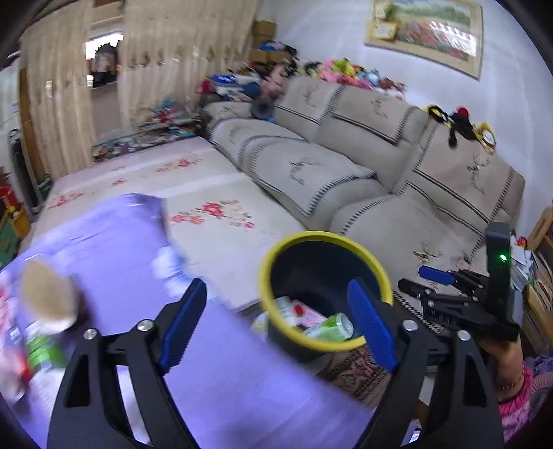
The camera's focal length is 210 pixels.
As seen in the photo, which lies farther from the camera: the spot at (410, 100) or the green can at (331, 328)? Looks like the spot at (410, 100).
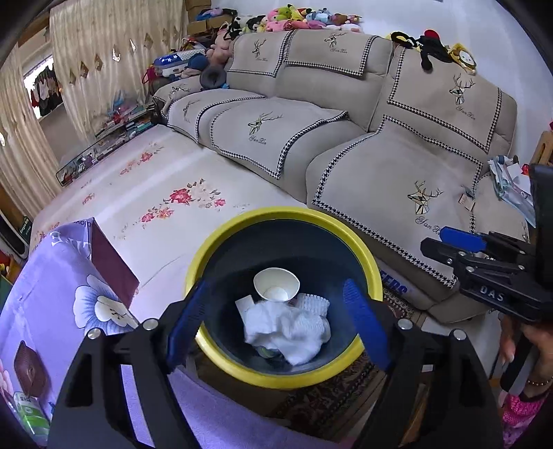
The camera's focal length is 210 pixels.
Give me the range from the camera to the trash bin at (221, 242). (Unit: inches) About 10.9 inches from the camera.
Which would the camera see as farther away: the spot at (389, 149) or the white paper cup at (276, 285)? The spot at (389, 149).
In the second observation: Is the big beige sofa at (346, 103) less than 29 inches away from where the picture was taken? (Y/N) N
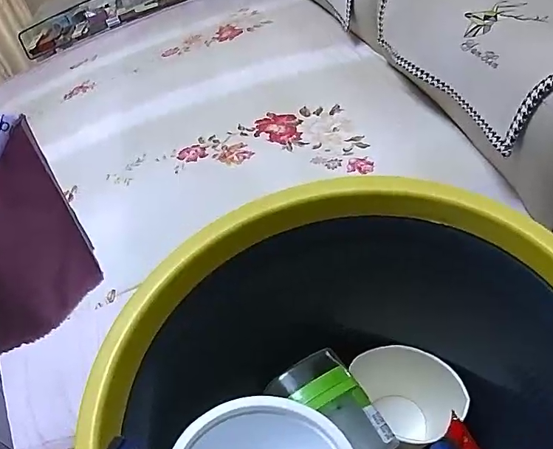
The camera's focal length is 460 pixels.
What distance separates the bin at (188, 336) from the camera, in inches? The depth is 8.2 inches.
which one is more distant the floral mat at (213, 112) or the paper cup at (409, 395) Probably the floral mat.
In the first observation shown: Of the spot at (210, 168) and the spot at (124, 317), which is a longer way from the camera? My answer is the spot at (210, 168).
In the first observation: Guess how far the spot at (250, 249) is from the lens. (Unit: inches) 39.2 inches from the camera.
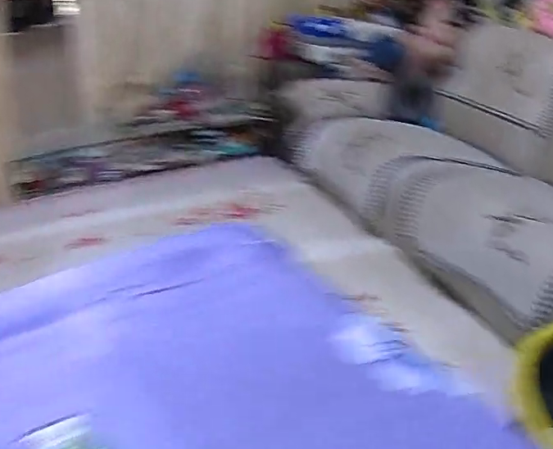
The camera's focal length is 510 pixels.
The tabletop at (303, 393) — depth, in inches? Depth: 11.6 inches.
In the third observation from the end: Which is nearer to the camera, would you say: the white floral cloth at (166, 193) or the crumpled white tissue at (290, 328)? The crumpled white tissue, by the look of it.
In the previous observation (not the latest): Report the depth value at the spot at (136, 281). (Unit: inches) 32.9 inches.
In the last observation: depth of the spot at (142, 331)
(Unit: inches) It's 13.6 inches away.
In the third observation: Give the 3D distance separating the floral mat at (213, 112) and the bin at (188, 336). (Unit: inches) ~41.8 inches
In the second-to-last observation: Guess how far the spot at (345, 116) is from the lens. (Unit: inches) The camera is 42.1 inches from the spot at (345, 116).
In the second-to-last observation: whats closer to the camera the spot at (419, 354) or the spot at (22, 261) Going with the spot at (419, 354).
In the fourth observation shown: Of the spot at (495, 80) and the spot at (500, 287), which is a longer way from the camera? It's the spot at (495, 80).
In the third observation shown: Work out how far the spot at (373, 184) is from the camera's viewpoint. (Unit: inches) Its depth is about 8.3 inches.
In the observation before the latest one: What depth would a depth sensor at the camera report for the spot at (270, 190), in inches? The depth is 36.8 inches.
